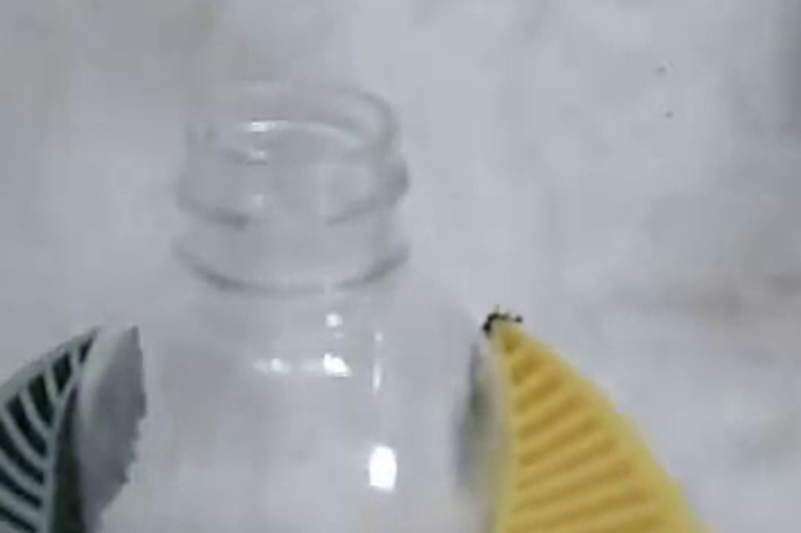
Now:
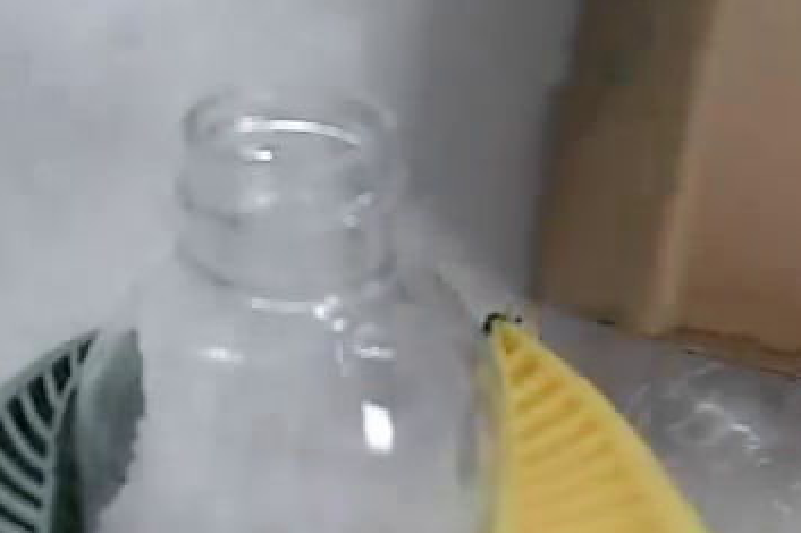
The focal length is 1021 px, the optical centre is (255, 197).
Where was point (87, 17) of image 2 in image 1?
out of view
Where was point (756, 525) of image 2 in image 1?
out of view
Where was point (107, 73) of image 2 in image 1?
out of view
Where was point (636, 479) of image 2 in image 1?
on the gripper
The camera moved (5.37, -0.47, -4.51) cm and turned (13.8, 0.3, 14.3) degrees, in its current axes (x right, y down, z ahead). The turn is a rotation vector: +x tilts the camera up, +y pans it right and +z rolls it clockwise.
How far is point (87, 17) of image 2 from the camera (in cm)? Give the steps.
In image 1: out of view, so can't triangulate
Depth: about 19.6 cm
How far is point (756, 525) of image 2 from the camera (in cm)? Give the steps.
In image 1: out of view, so can't triangulate
Depth: about 20.3 cm
